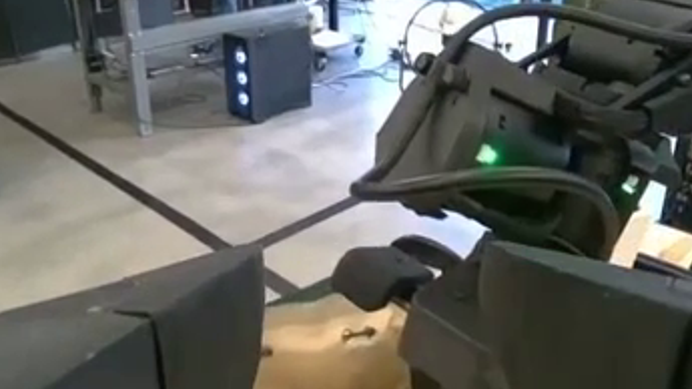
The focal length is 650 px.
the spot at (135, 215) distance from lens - 2679 mm
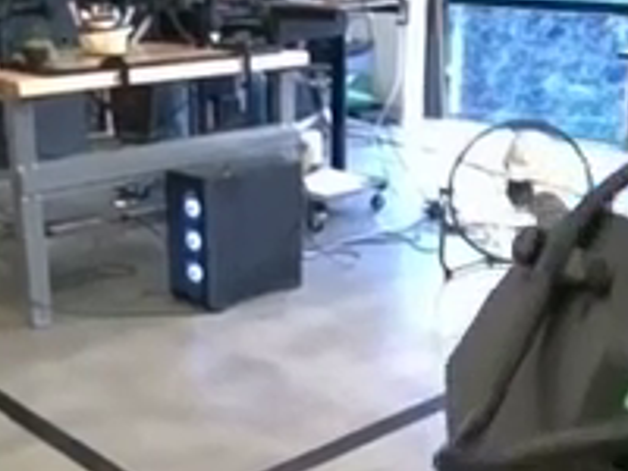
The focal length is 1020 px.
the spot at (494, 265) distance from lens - 4159 mm
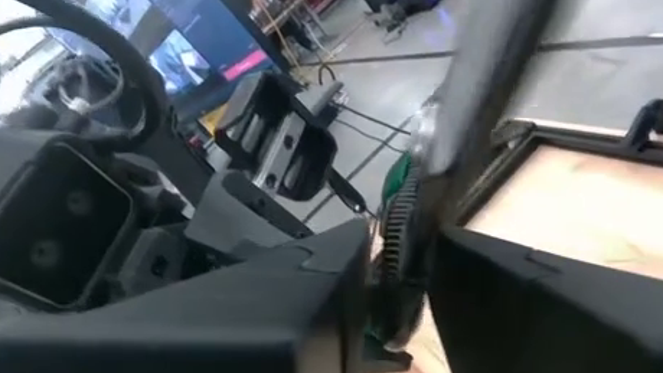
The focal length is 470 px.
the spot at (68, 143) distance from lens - 150 mm
